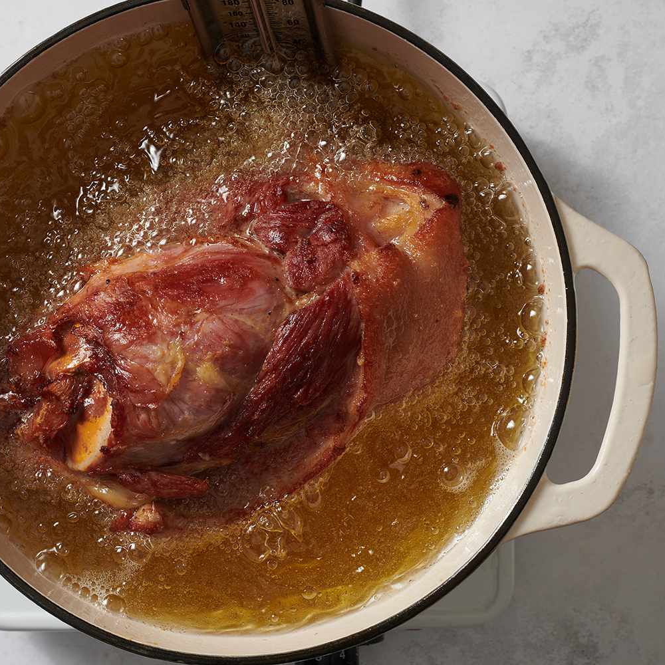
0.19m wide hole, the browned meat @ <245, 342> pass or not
yes
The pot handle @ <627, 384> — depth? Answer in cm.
50.8cm
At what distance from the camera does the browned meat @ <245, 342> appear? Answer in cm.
50.8cm
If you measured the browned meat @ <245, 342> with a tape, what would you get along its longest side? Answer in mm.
197mm
